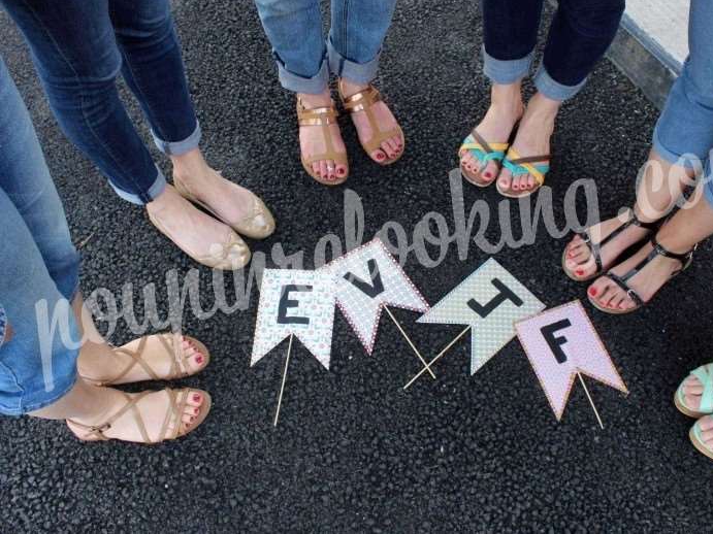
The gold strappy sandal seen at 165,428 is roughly 0.09 metres across.
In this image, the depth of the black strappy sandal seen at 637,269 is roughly 1.59 metres.
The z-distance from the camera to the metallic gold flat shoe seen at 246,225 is 1.65 metres.
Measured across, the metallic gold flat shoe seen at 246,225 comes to 0.08 metres.
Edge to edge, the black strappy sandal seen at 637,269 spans 0.07 metres.
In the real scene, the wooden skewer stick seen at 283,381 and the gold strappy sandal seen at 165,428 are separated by 0.21 metres, point to point.
